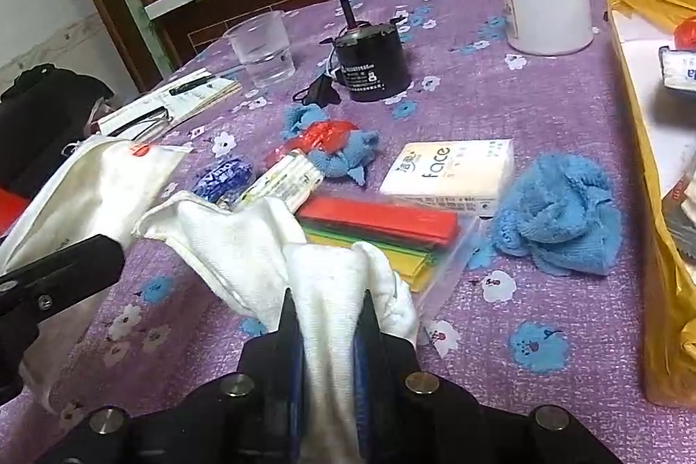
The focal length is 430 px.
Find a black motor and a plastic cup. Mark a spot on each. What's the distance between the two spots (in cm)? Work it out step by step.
Black motor: pixel (371, 64), depth ≈ 33.8 cm
Plastic cup: pixel (263, 51), depth ≈ 46.5 cm
Offset across the image ≈ 12.1 cm
Depth offset = 46.5 − 33.8 = 12.7 cm
Straight-line distance = √(offset across the image² + depth offset²) = √(12.1² + 12.7²) = 17.5 cm
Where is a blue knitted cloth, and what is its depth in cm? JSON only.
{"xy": [562, 221], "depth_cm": 14.3}
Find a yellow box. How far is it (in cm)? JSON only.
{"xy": [680, 304], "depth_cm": 8.8}
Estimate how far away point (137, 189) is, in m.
0.154
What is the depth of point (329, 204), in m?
0.221
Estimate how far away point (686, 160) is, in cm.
16.5
